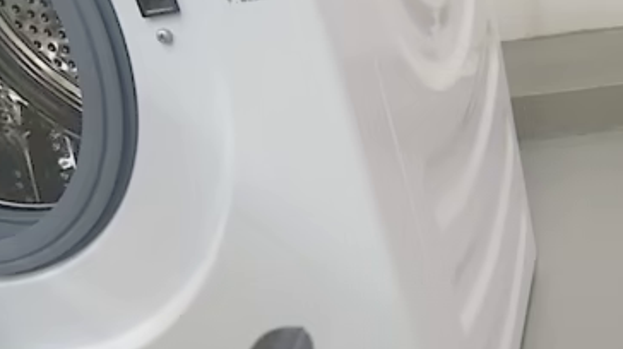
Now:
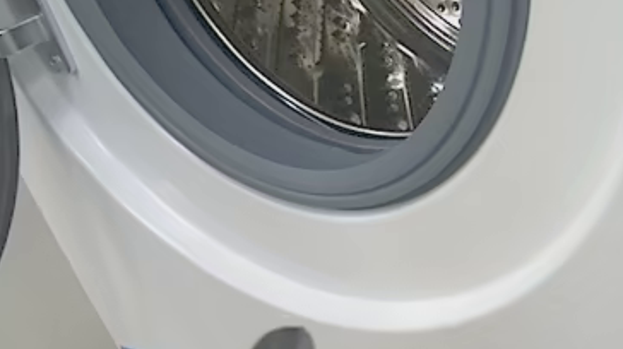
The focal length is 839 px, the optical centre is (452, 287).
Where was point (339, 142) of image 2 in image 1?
[5, 218]
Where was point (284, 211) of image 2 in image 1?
out of view
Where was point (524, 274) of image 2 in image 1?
[181, 298]
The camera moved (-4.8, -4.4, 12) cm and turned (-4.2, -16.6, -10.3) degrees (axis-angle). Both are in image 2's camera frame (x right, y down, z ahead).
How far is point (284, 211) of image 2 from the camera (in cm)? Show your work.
Same point in image 1: out of view, so can't triangulate
Depth ≈ 55.0 cm
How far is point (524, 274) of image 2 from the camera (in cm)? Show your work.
Same point in image 1: (181, 298)
Lens distortion: small
Corrected for the turn = (181, 298) rotated by (4.2, 16.6, 10.3) degrees = (439, 212)
Disparity in x = 439 − 524 = -85 px
Pixels from centre = 439 − 452 = -13 px
Depth = (focal length × move right − pixels from centre × move ahead) / disparity = (839 × (-4.8) − (-13) × 12) / (-85) = (-4027.2 − (-156)) / (-85) = -3871.2 / (-85) = 45.5 cm
